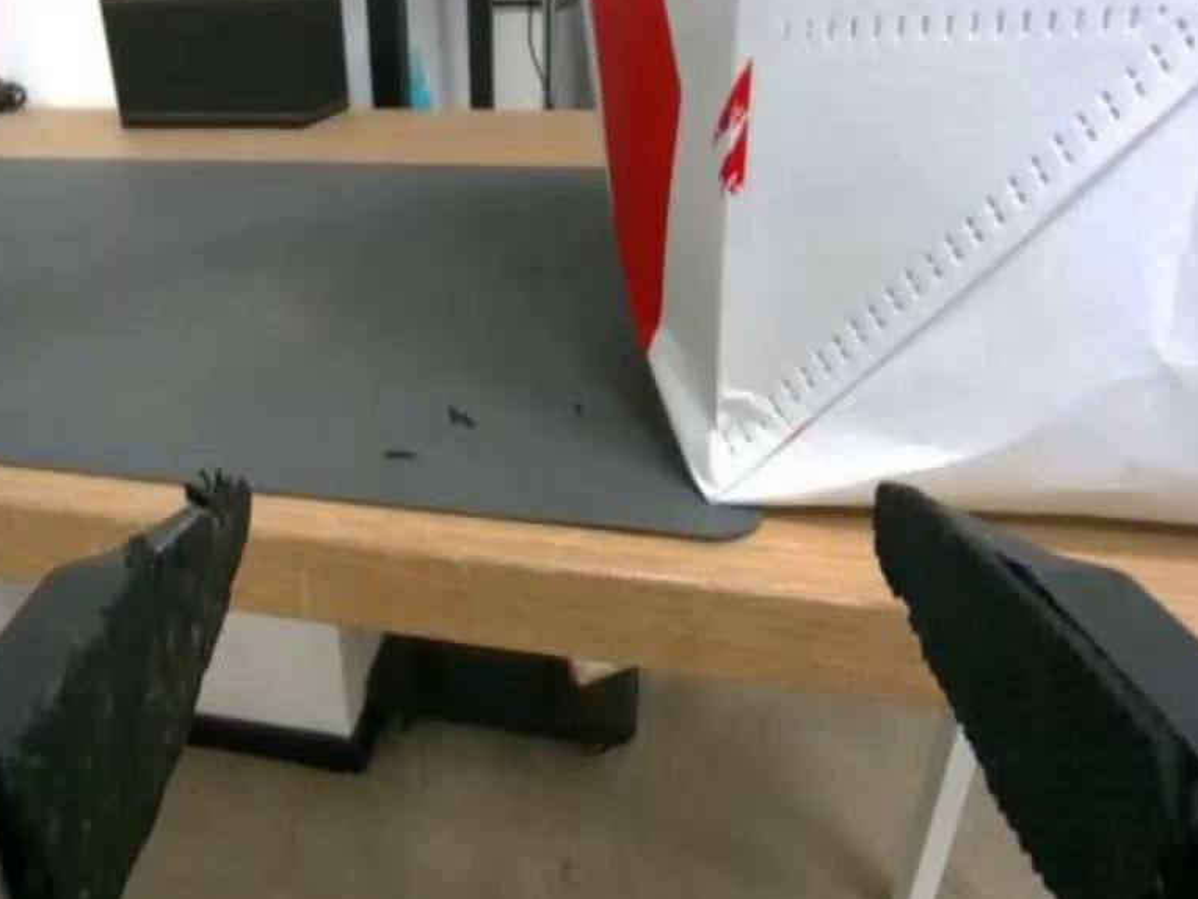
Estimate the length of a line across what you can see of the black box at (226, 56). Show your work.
Physical size: about 22.6 cm
Edges: (112, 61), (344, 52)
Size in pixels = sqrt((344 - 112)^2 + (61 - 52)^2) = 232 px
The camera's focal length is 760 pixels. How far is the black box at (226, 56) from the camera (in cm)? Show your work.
Distance = focal length * physical size / size in pixels = 760 * 22.6 / 232 = 74.0 cm
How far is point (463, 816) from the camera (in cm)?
111.6
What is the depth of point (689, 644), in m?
0.20
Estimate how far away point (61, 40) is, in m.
0.88
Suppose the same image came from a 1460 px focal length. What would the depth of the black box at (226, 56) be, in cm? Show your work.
Distance = focal length * physical size / size in pixels = 1460 * 22.6 / 232 = 142.2 cm
